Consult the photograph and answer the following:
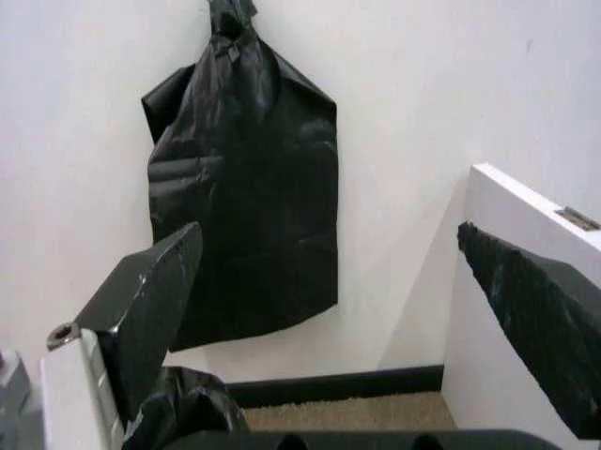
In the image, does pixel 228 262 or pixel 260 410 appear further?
pixel 260 410

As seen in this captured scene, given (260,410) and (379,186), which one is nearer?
(379,186)

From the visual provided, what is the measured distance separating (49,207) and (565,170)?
792 millimetres

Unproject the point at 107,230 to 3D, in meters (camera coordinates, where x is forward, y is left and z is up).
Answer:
(0.492, 0.308, -0.007)

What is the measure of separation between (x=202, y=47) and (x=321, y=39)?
16.5 cm

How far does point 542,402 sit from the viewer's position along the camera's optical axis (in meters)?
0.355

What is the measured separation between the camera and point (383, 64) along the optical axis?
41.6 centimetres

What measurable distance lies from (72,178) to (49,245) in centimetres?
10.6

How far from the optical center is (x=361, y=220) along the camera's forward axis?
46.8 cm

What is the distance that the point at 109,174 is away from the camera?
469 millimetres

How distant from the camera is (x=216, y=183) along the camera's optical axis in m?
0.444

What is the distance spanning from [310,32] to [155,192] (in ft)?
0.932

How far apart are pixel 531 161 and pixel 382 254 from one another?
233 millimetres

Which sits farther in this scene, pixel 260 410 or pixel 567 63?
pixel 260 410

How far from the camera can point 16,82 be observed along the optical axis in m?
0.441

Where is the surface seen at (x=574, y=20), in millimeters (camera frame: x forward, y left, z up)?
(396, -359, 199)

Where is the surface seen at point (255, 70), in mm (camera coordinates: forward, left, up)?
(418, 57, 158)

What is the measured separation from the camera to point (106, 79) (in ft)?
1.425

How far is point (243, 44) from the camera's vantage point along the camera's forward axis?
0.407 meters

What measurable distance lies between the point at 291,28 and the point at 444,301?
1.289ft

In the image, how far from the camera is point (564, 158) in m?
0.438
